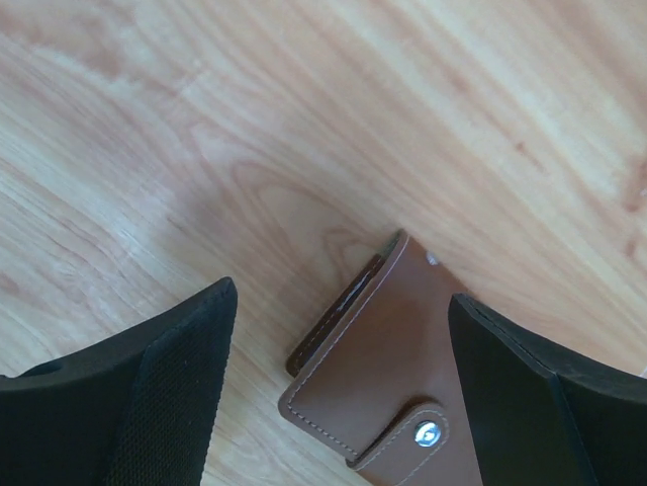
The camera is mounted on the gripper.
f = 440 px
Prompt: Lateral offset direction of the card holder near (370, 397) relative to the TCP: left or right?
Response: right

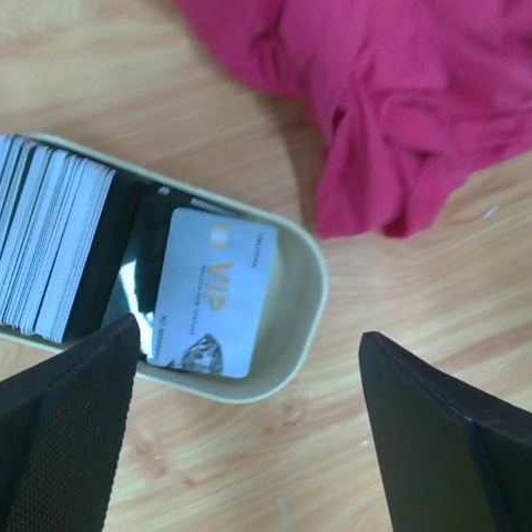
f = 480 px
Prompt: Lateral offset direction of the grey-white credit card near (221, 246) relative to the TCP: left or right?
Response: left

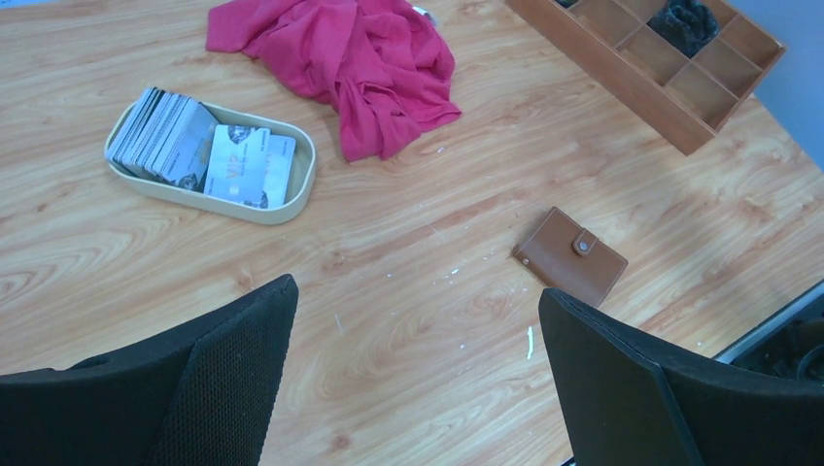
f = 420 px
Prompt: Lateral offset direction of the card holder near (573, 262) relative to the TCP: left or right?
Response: right

